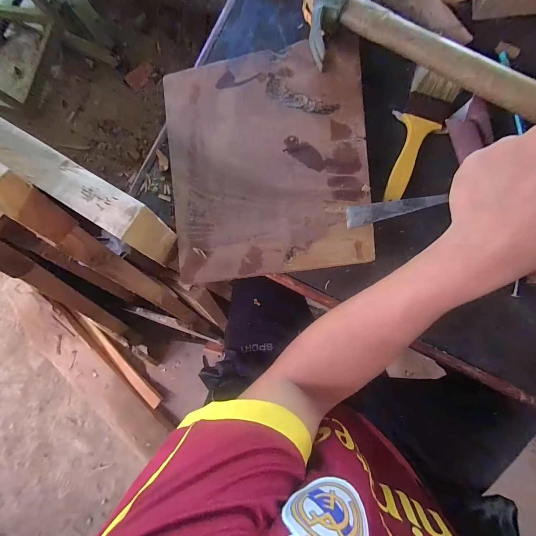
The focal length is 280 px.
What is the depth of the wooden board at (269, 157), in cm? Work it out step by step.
Opposite edges: (260, 51), (279, 273)
Physical size ≈ 25.3 cm
Size in pixels = sqrt((279 - 260)^2 + (273 - 51)^2) = 223 px
Distance = focal length * physical size / size in pixels = 280 * 25.3 / 223 = 31.8 cm
